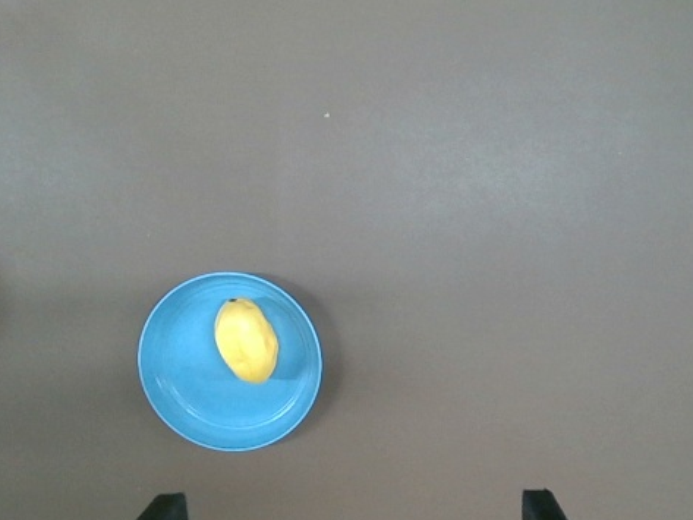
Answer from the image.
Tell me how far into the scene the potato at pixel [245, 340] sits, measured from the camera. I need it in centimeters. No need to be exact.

56 centimeters.

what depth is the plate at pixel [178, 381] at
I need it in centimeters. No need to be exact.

64 centimeters.

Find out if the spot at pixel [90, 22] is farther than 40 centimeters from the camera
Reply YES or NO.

YES.

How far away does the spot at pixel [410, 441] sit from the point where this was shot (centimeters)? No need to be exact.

63 centimeters.

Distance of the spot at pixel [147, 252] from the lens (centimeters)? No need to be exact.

64 centimeters.

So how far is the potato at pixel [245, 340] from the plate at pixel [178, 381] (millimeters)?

127 millimeters.

